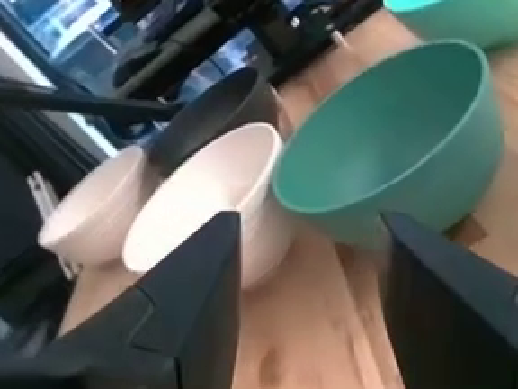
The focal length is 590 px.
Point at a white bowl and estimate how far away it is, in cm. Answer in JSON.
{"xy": [90, 220], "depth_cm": 59.1}
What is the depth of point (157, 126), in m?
0.825
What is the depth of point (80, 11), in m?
3.425
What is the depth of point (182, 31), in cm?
117.7
